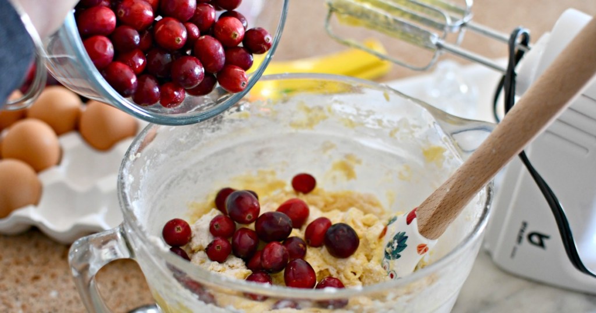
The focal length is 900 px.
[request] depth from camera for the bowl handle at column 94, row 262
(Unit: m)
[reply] 0.452 metres.
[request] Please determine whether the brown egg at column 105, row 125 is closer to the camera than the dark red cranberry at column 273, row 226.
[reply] No.
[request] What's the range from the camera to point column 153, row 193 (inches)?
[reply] 19.9 inches.
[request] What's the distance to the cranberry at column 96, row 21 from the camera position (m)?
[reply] 0.442 metres.
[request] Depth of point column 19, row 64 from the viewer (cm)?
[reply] 40.0 centimetres.
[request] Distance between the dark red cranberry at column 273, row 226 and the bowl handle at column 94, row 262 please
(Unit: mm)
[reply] 107 millimetres.
